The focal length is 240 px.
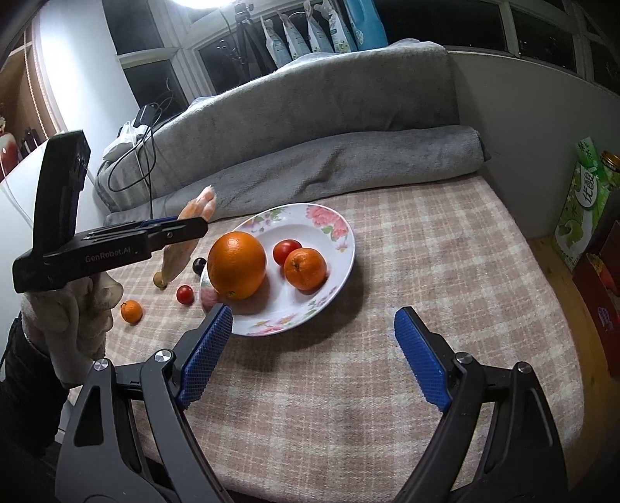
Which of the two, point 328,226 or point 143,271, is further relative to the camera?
point 143,271

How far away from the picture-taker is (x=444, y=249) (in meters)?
0.22

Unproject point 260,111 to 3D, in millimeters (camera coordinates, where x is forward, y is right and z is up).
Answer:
(319, -78, 203)

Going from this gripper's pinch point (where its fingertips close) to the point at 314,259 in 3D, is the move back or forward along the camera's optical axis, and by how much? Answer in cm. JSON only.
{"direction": "forward", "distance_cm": 9.0}

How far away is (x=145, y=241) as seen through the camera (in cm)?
12.8

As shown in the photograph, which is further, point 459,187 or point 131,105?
point 131,105

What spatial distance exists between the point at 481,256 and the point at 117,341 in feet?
1.64

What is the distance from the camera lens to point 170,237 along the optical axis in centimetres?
16.2

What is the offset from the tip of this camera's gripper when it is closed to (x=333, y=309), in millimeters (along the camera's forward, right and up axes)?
(86, 19, -24)

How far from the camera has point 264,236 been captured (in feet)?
0.99

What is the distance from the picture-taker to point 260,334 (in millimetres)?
181

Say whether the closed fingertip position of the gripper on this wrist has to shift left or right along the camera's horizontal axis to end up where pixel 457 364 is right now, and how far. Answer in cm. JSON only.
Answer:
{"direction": "right", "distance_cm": 5.1}

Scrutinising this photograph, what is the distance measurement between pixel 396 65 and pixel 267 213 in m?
0.28

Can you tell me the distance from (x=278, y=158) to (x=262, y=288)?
20.6cm

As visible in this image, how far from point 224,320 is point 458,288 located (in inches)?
7.69

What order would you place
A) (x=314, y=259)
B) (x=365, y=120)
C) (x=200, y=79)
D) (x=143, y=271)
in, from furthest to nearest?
1. (x=200, y=79)
2. (x=143, y=271)
3. (x=365, y=120)
4. (x=314, y=259)

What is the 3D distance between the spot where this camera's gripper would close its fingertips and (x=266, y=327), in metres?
0.08

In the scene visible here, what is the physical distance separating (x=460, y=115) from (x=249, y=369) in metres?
0.43

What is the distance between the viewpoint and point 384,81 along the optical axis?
0.871 feet

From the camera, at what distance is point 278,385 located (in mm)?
174

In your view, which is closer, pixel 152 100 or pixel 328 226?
pixel 328 226

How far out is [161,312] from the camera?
11.13 inches

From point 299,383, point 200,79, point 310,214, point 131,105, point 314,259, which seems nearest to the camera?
point 299,383

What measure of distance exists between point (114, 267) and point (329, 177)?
29.8 centimetres

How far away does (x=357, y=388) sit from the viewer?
155 mm

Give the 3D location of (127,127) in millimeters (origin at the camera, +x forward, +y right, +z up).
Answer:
(394, -442, 281)

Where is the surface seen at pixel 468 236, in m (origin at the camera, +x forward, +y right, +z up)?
(0.221, 0.172, 0.008)
